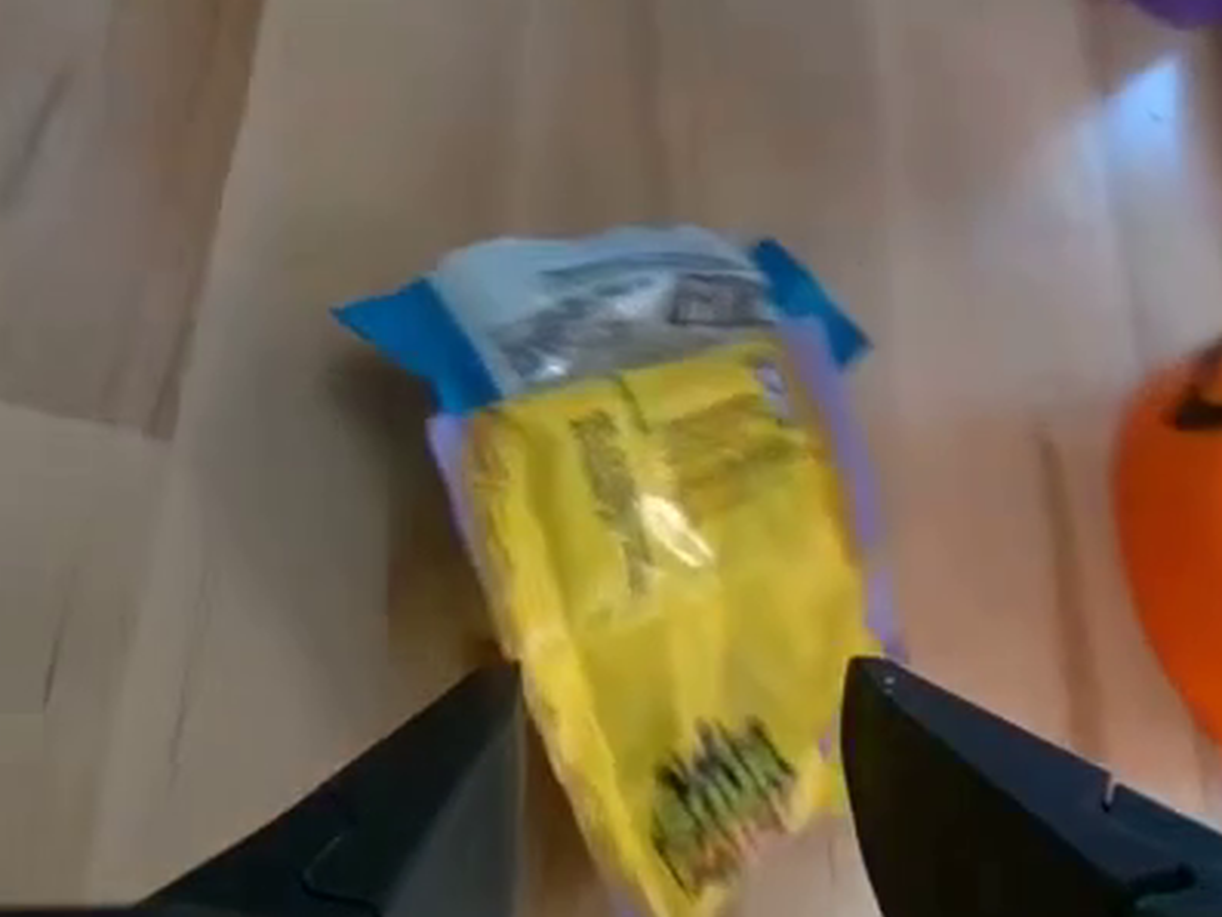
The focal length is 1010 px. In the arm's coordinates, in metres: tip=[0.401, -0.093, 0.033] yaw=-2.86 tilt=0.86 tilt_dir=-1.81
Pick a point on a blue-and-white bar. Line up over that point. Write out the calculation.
Blue-and-white bar: at (601, 284)
Where the gripper would land: (593, 729)
Gap right in the picture ≈ -0.002 m
Gap up in the picture ≈ 0.063 m
Picture right, in the arm's axes = (cos(yaw), sin(yaw)) = (cos(-2.86), sin(-2.86)) = (-0.961, -0.278)
Picture up, in the arm's axes = (-sin(yaw), cos(yaw)) = (0.278, -0.961)
Move = gap right × picture right + gap up × picture up = -0.002 × (-0.961, -0.278) + 0.063 × (0.278, -0.961) = (0.019, -0.060) m
Goal = tip + move = (0.401, -0.093) + (0.019, -0.060) = (0.420, -0.153) m
Distance to move = √(0.019² + (-0.060)²) = 0.063 m
Lined up to begin with (within 0.02 m)? 0.063 ≥ 0.02, so no
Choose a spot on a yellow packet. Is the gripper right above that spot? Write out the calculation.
Yellow packet: at (675, 604)
Where the gripper would land: (593, 729)
Gap right in the picture ≈ 0.011 m
Gap up in the picture ≈ 0.018 m
Picture right, in the arm's axes = (cos(yaw), sin(yaw)) = (cos(-2.86), sin(-2.86)) = (-0.961, -0.278)
Picture up, in the arm's axes = (-sin(yaw), cos(yaw)) = (0.278, -0.961)
Move = gap right × picture right + gap up × picture up = 0.011 × (-0.961, -0.278) + 0.018 × (0.278, -0.961) = (-0.006, -0.020) m
Goal = tip + move = (0.401, -0.093) + (-0.006, -0.020) = (0.395, -0.113) m
Distance to move = √((-0.006)² + (-0.020)²) = 0.021 m
Lined up (within 0.02 m)? 0.021 ≥ 0.02, so no
